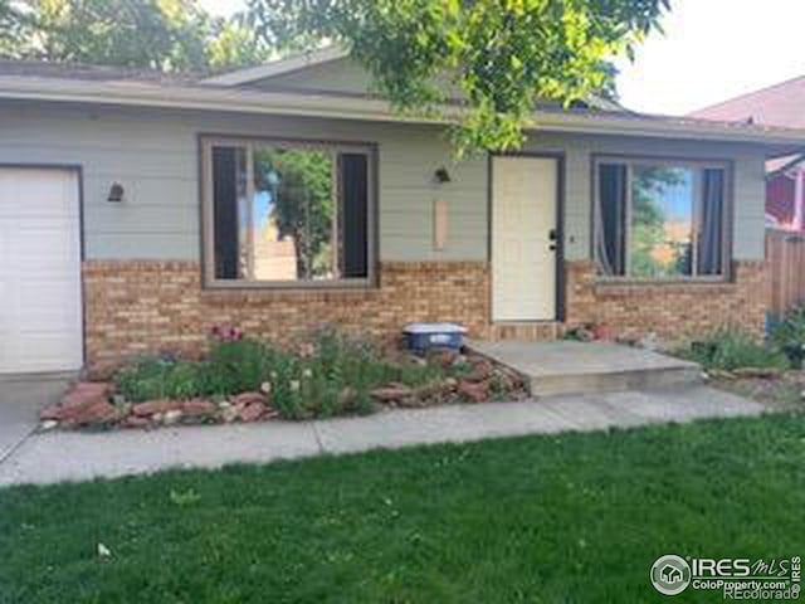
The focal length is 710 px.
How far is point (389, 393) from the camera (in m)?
6.40
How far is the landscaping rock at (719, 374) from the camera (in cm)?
752.7
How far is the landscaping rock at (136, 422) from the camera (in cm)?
567.6
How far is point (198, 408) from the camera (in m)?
5.88
